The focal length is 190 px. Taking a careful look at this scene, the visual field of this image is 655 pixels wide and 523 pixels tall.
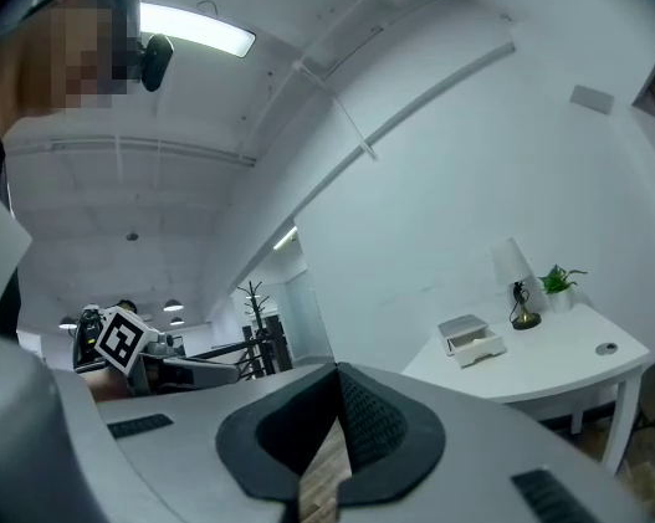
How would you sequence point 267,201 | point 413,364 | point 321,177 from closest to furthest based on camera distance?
point 413,364 < point 321,177 < point 267,201

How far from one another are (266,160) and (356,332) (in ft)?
7.773

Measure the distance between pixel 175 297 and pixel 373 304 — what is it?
663.9 centimetres

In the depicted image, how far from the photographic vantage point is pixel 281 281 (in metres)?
5.192

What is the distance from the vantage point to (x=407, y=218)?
3.606 ft

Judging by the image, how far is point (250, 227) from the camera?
106.29 inches

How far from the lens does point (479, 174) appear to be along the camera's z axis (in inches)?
30.63

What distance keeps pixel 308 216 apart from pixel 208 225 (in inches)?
132.45

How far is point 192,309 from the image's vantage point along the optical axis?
17.499ft

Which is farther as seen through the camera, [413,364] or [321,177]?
[321,177]

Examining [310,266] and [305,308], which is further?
[305,308]

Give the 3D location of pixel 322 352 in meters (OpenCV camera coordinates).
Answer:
(-0.147, 2.370, 4.581)

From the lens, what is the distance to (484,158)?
749 mm

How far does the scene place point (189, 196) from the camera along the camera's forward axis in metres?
2.944

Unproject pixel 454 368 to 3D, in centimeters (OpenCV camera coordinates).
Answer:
(46.2, 38.9, 53.9)

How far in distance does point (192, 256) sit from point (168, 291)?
181.3 cm

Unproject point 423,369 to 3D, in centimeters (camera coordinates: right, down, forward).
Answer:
(38.6, 43.8, 63.7)

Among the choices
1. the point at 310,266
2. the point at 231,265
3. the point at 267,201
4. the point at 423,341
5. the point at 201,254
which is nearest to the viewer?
the point at 423,341

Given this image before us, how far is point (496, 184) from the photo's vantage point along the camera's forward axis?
0.719m

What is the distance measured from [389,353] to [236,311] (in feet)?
13.747

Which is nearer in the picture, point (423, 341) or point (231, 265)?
point (423, 341)

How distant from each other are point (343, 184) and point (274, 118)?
1434mm

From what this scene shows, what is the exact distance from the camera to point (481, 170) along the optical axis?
30.16 inches
